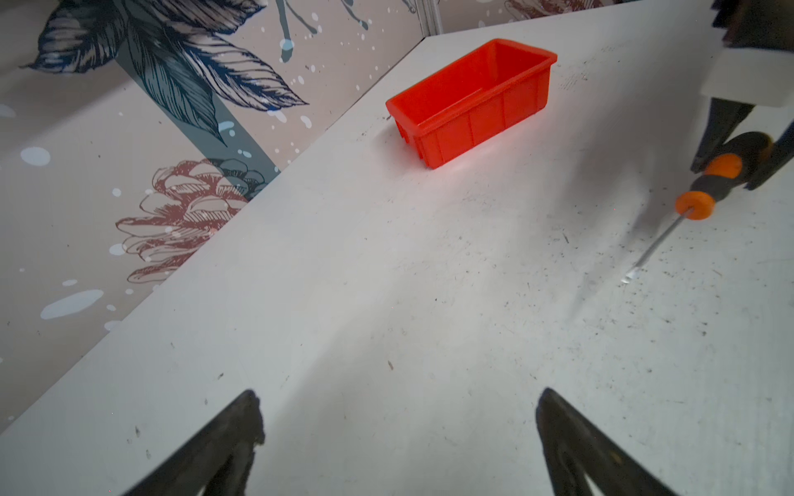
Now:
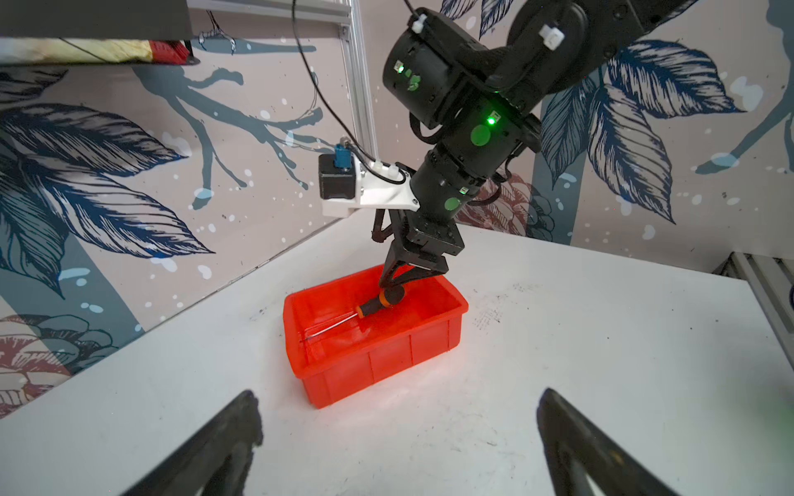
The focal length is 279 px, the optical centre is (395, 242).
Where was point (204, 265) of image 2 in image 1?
[304, 115]
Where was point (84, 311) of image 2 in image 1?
[241, 156]
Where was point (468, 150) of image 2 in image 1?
moved
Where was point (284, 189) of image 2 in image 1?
[347, 32]
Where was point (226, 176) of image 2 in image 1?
[299, 23]
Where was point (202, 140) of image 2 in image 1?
out of view
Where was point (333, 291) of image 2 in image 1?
[424, 90]
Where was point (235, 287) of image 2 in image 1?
[333, 128]
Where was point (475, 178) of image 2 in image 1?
moved
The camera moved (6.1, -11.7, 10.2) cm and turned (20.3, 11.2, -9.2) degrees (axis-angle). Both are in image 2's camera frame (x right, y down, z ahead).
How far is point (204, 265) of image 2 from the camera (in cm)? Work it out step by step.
In image 1: (304, 115)
Lens distortion: small, but non-square pixels can throw off triangulation
Estimated depth ≈ 51.0 cm
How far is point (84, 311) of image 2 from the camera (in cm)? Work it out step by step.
In image 1: (241, 156)
Lens distortion: small
With the camera's turn undone = (241, 156) rotated by (-20.3, -11.2, 9.2) degrees = (183, 224)
Shift in x = 183 - 84 = 99 px
Pixels from centre = 183 - 395 = -212 px
Depth = (focal length * move right - pixels from centre * move ahead) / shift = (279 * 6.1 - (-212) * 10.2) / 99 = (1701.9 - (-2162.4)) / 99 = 3864.3 / 99 = 39.0 cm
